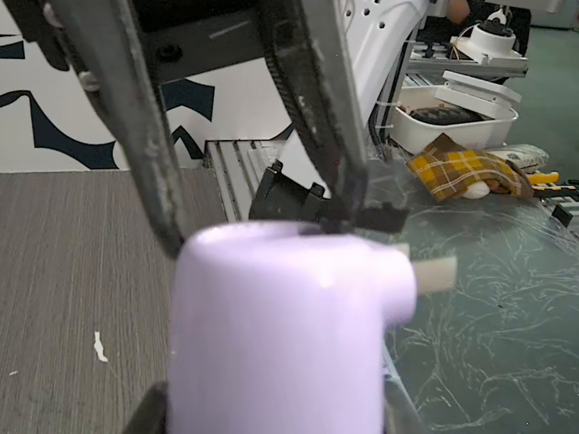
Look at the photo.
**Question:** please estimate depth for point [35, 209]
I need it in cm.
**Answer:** 58.4 cm

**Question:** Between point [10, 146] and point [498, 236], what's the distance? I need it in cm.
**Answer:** 71.9 cm

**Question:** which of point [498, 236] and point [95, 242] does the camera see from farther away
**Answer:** Point [498, 236]

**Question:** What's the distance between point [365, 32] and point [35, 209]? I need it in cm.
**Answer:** 45.1 cm

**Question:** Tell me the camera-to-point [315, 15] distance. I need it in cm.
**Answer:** 8.8 cm

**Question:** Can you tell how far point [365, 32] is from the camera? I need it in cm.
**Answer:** 38.9 cm

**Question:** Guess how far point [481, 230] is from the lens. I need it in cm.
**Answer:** 71.0 cm

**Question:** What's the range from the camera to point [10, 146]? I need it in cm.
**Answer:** 67.6 cm

